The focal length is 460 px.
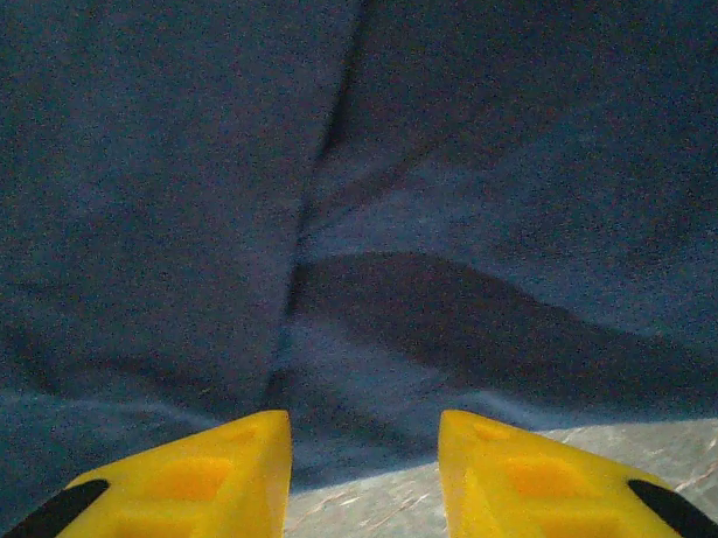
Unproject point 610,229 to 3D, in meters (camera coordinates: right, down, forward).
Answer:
(0.064, -0.010, 0.114)

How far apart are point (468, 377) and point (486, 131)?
0.229ft

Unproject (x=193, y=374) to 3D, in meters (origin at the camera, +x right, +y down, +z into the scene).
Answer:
(-0.055, 0.035, 0.152)

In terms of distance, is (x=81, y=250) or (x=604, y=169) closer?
(x=604, y=169)

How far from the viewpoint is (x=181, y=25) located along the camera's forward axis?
124mm

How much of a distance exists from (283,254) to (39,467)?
13.2 cm

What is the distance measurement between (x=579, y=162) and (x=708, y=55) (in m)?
0.03

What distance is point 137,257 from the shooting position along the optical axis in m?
0.15

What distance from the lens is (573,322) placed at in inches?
4.82

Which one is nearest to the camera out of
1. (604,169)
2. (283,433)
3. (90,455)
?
(283,433)

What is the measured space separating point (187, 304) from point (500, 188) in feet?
0.33

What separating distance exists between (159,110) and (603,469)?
0.453ft

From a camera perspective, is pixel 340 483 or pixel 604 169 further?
pixel 340 483

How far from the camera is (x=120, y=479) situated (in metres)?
0.07

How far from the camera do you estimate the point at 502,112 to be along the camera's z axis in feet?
0.37

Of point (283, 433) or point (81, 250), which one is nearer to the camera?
point (283, 433)

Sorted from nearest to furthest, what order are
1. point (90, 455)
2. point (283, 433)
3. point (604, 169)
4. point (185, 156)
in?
point (283, 433) → point (604, 169) → point (185, 156) → point (90, 455)

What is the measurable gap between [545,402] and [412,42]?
10.3 centimetres

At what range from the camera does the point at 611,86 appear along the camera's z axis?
10.5 cm

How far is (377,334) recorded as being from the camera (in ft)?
0.45

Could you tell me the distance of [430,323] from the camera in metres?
0.13

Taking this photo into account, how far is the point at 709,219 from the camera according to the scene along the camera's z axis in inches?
4.26

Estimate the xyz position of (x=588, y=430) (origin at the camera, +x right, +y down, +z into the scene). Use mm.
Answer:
(66, 46, 130)
